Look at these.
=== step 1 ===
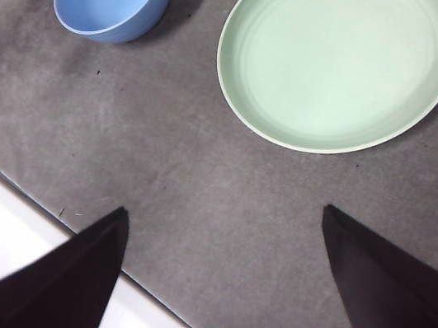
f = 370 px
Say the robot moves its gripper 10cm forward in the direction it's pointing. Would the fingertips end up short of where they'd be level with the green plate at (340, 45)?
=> Yes
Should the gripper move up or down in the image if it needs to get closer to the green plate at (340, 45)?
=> Up
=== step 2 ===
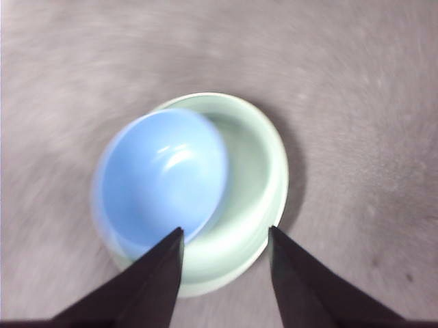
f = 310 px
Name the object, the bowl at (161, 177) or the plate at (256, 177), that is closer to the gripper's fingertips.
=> The plate
